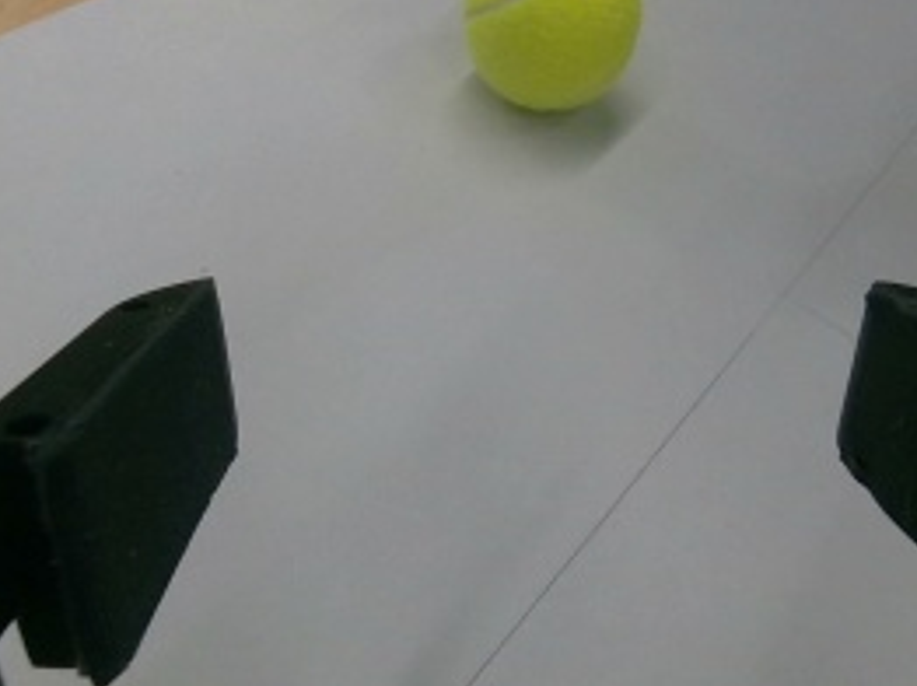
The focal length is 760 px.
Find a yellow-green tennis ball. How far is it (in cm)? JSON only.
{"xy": [547, 15], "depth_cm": 25.8}
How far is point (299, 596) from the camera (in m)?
0.189
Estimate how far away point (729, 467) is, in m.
0.225
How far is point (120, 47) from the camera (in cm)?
30.1
